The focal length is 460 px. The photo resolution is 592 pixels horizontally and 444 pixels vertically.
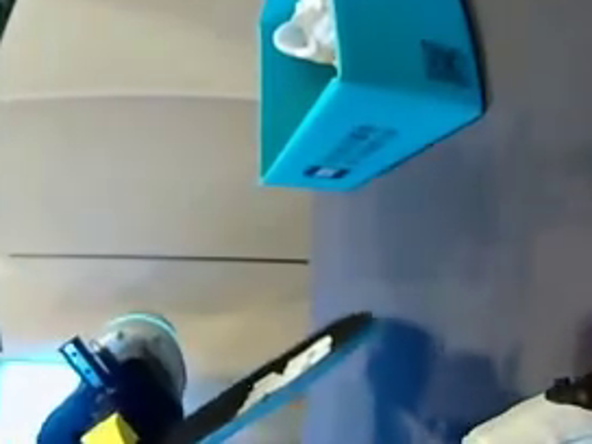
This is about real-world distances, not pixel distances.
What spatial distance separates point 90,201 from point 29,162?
320 mm

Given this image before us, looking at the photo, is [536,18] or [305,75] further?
[305,75]

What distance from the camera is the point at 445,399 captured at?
0.415 meters

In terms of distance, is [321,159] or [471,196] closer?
[471,196]

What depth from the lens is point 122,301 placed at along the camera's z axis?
5.980 ft

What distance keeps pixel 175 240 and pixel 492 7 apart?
5.426 ft

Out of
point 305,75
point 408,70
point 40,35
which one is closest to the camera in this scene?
point 408,70

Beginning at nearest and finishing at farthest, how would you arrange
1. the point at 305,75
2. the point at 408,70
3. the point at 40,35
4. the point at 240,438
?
the point at 408,70 < the point at 305,75 < the point at 40,35 < the point at 240,438

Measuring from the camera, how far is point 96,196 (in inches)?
68.84

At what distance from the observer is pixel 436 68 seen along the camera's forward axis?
0.375m

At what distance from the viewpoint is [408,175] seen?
1.748 feet

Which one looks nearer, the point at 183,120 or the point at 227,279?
the point at 183,120

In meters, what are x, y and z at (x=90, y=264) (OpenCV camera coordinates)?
(-0.856, 0.163, 1.776)

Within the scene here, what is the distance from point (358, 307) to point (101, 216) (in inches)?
55.80

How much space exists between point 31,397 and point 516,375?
1865 mm

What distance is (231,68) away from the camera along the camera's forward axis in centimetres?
182.9

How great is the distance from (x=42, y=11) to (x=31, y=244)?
1110mm

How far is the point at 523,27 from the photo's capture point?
32.2cm

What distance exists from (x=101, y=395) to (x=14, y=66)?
1.887 meters

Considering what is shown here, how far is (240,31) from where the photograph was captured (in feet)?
6.281

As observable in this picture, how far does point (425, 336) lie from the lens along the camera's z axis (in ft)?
1.548

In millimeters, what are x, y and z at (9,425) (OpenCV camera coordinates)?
(-1153, 810, 1464)

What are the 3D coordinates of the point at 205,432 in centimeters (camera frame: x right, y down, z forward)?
(-3.9, 9.5, 18.9)
